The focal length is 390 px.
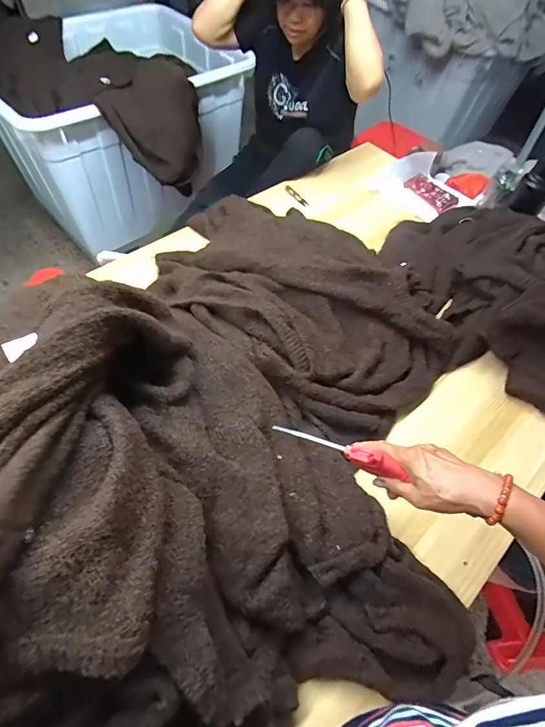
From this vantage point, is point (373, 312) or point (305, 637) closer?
point (305, 637)

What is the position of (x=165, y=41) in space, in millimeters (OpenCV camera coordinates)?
(-496, -1493, 1788)

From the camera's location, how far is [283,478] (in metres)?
0.552

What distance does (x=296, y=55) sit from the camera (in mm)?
1091

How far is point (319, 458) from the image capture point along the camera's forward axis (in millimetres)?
608

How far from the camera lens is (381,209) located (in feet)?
4.100

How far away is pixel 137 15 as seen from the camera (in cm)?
174.2

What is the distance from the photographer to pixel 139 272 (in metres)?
0.933

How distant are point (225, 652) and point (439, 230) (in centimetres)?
99.4

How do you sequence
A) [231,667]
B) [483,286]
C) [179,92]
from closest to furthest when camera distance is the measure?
[231,667] → [483,286] → [179,92]

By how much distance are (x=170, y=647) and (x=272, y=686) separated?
174 millimetres

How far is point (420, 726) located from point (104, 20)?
2399mm

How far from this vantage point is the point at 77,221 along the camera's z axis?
1.477m

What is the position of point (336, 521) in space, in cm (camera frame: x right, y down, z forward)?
(9.2, 22.6, 55.1)

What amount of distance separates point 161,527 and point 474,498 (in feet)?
1.059

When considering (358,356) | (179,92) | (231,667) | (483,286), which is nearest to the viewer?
(231,667)

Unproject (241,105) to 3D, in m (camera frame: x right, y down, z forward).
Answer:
(-0.125, -1.056, 1.577)

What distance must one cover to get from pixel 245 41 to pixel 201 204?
46.7cm

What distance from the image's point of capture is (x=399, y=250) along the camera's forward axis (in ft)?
3.318

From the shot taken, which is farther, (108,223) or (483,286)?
(108,223)

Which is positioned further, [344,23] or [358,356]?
[344,23]

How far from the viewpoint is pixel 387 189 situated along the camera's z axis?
47.67 inches

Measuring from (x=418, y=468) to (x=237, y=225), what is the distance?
697 millimetres
